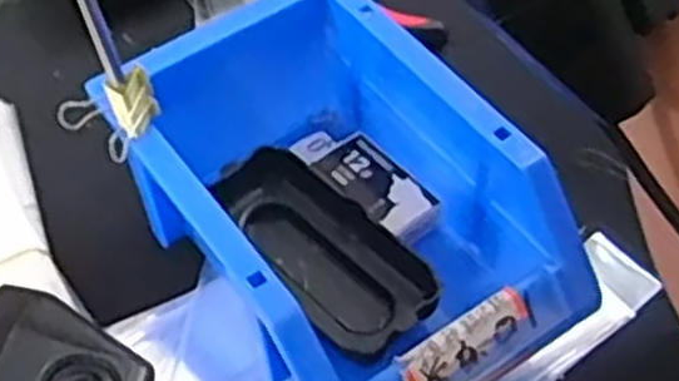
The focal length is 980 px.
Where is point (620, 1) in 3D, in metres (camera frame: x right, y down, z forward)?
(0.071, -0.047, 0.249)

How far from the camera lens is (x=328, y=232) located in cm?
43.4

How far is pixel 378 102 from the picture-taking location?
44.8 cm

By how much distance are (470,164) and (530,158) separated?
0.122 ft

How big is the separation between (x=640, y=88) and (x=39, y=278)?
27.7 centimetres

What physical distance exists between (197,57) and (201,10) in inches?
5.14

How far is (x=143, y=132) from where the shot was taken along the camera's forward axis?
38.3 centimetres

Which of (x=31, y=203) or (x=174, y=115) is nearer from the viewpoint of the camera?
(x=174, y=115)

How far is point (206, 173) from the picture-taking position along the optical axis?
434mm

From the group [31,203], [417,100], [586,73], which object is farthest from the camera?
[31,203]

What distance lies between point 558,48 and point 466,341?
0.488 feet

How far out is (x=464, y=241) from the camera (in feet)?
1.435

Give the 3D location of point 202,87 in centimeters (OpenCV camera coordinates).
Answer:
(-5.9, -4.5, 42.6)

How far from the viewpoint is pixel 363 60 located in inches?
17.34

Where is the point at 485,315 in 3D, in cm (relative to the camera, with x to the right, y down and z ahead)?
(5.5, 4.7, 37.3)

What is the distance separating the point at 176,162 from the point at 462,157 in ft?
0.387

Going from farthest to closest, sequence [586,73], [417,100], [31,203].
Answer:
[31,203] > [417,100] > [586,73]

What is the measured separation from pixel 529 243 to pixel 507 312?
0.032 meters

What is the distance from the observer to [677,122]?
0.996 ft

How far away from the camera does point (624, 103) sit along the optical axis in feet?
0.876

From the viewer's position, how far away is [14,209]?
0.451 meters
